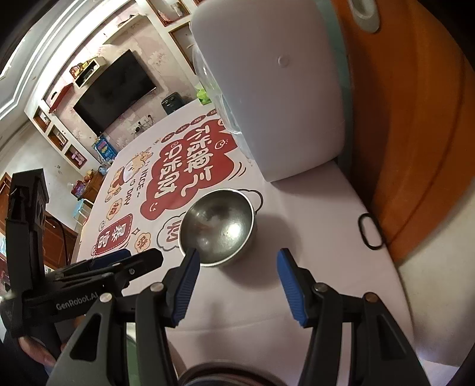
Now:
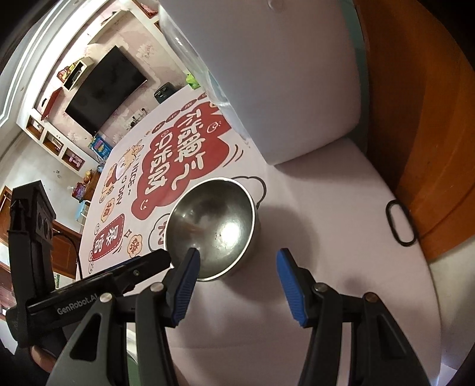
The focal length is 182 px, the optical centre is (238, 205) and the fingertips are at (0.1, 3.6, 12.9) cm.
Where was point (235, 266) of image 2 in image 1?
[234, 257]
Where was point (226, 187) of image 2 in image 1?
[233, 196]
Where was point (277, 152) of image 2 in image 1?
[274, 171]
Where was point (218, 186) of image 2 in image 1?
[227, 195]
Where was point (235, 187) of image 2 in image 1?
[240, 196]
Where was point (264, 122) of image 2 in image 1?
[266, 148]
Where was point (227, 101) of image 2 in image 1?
[239, 131]
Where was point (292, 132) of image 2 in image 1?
[287, 157]
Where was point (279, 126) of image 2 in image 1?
[277, 151]
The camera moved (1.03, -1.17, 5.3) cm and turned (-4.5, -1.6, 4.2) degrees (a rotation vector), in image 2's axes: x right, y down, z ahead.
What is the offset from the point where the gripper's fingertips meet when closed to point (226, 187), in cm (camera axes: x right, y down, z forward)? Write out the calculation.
Match in image 1: (233, 196)
Lens distortion: too large to triangulate
Depth ≈ 19.1 cm
Right of the camera = (x - centre x) × depth / focal length = (226 - 238) × 19.1 / 182 = -1.3 cm
Down from the camera = (y - centre y) × depth / focal length = (187 - 205) × 19.1 / 182 = -1.9 cm
Offset = (right, down, depth) - fingertips = (-1.3, -1.9, 19.1) - (0.1, 3.6, 12.9) = (-1.4, -5.5, 6.2) cm
Between the fingers? no
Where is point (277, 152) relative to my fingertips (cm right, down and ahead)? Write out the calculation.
Match in image 1: (274, 171)
Lens distortion: small
With the camera's turn undone = (274, 171) rotated by (4.5, 1.6, -4.2) degrees = (277, 153)
Disparity in y = 153 - 152 = 1 px, too small to triangulate
Depth ≈ 19.6 cm
Right of the camera ≈ 4.4 cm
Down from the camera ≈ -5.9 cm
Offset = (right, down, depth) - fingertips = (4.4, -5.9, 19.6) - (0.1, 3.6, 12.9) = (4.3, -9.5, 6.7) cm
Between the fingers? no
